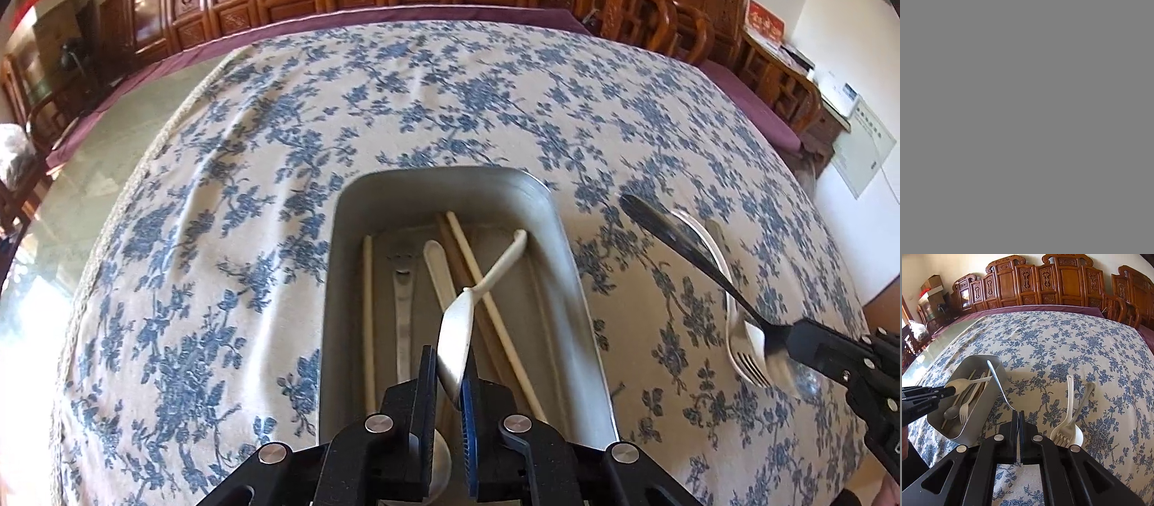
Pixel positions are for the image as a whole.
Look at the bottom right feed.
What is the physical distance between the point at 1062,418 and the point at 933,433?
308 mm

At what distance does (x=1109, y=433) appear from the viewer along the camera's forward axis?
17.0 centimetres

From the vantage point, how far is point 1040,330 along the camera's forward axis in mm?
431

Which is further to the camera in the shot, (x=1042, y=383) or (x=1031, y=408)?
(x=1042, y=383)

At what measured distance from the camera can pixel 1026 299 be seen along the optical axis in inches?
43.08

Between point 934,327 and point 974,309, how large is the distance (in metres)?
0.656

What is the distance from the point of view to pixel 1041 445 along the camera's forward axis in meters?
0.071

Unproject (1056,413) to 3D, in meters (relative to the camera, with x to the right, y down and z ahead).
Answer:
(0.055, 0.062, 0.217)

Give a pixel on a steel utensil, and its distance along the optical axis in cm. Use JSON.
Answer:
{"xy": [998, 383], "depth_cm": 25.0}

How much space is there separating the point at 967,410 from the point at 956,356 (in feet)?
0.968

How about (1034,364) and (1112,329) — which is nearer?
(1034,364)

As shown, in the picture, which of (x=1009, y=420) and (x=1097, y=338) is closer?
(x=1009, y=420)

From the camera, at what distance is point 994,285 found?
107.1 centimetres

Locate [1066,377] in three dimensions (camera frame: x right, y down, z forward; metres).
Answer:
(0.090, -0.006, 0.270)

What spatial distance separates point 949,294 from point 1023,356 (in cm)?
204.3

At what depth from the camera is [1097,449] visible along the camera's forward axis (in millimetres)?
157

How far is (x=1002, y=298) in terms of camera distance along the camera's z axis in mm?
1157

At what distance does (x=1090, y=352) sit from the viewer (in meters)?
0.315
